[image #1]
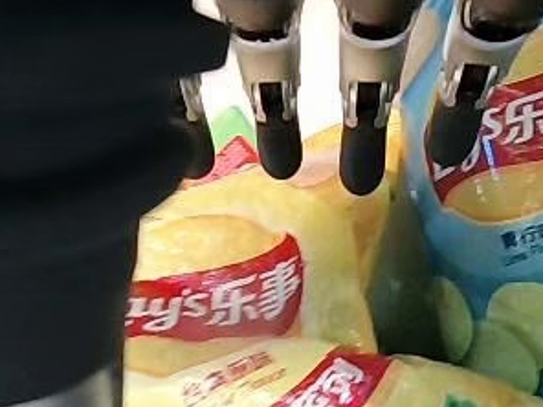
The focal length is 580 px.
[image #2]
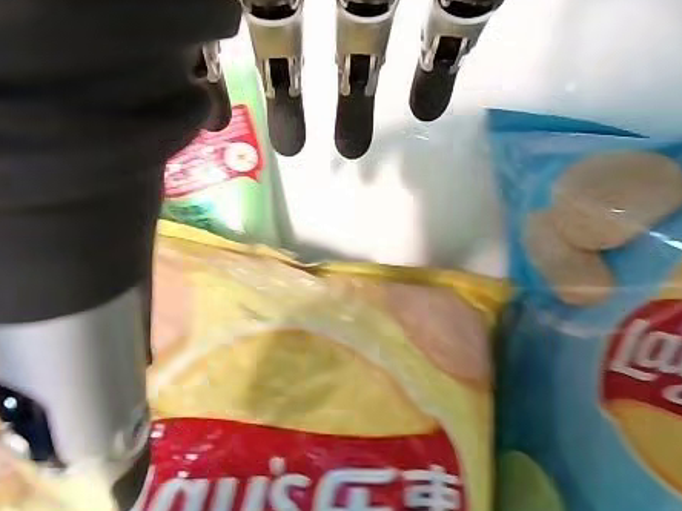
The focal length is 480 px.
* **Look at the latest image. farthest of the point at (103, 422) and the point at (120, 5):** The point at (103, 422)
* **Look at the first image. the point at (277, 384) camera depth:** 18.1 centimeters
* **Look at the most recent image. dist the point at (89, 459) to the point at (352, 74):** 11.9 centimeters
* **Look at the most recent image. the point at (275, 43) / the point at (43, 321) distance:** 10.2 centimeters
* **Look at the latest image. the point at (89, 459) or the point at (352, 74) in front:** The point at (89, 459)
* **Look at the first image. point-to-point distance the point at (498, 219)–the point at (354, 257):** 5.5 centimeters
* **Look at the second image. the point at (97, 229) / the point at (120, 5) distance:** 2.5 centimeters
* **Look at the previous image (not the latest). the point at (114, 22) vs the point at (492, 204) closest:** The point at (114, 22)
